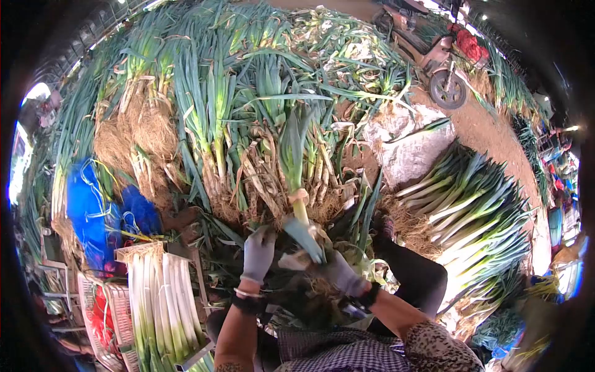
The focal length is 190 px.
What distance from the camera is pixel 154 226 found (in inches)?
28.55

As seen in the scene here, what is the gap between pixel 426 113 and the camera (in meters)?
1.193

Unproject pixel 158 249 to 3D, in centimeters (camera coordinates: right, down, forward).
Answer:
(-44.5, 18.9, 44.3)

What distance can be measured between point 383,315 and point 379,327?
6.26 inches

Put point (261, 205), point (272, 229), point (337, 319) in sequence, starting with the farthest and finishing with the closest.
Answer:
point (261, 205), point (337, 319), point (272, 229)

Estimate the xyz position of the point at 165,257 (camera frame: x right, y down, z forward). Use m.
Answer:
(-0.416, 0.211, 0.440)

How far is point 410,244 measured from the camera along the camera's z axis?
71.5 cm

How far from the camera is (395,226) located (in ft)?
2.674

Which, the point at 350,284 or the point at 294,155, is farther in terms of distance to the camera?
the point at 294,155

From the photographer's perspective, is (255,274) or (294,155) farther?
(294,155)

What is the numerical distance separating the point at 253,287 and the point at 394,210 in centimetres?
73.5

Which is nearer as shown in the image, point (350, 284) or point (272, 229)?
point (350, 284)

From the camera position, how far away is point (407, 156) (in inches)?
40.18

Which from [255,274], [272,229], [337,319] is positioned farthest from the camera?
[337,319]

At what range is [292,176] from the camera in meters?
0.517

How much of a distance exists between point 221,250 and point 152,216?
0.432 meters

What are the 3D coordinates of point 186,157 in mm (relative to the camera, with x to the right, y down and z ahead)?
(-546, -146, 773)

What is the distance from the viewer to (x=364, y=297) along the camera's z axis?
334 millimetres

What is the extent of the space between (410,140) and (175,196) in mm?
1398

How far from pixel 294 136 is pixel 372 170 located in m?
0.518

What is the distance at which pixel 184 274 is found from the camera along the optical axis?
52.0cm

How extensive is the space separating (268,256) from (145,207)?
822mm

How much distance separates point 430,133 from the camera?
3.748ft
